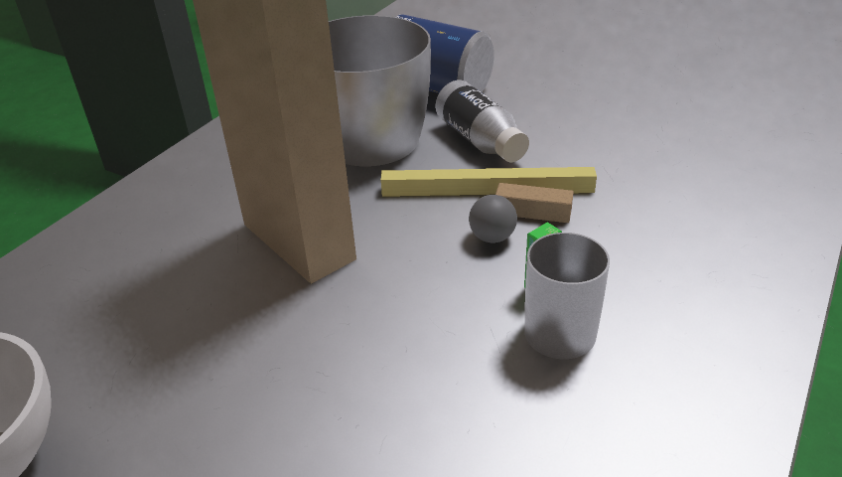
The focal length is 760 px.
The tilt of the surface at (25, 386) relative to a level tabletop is 64 degrees.
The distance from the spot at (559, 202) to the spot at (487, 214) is 7.2 cm.
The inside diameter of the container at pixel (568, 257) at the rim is 5.1 cm.
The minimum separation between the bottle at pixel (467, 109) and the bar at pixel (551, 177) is 1.9 cm.
